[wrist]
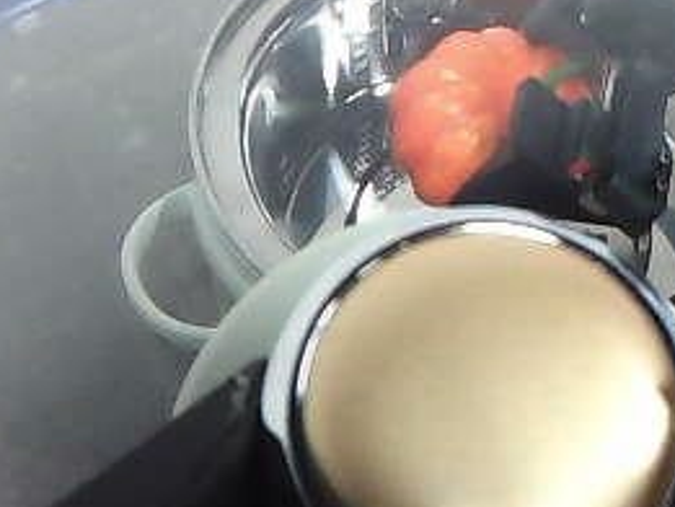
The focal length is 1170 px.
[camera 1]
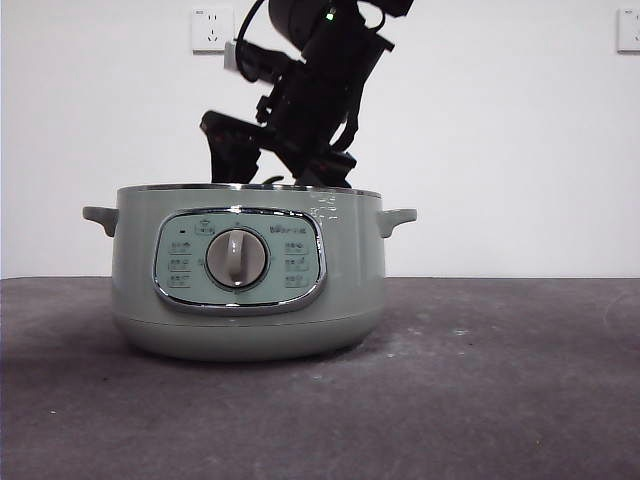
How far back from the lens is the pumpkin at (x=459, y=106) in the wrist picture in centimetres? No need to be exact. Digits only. 24
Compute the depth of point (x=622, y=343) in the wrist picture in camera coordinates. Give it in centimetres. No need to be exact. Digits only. 12
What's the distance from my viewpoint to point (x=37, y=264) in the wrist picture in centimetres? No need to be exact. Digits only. 57
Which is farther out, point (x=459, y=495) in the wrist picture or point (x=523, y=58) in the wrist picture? point (x=523, y=58) in the wrist picture
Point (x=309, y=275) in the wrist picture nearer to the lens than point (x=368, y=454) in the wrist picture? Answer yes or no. no
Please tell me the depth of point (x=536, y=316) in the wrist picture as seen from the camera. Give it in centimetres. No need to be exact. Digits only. 12
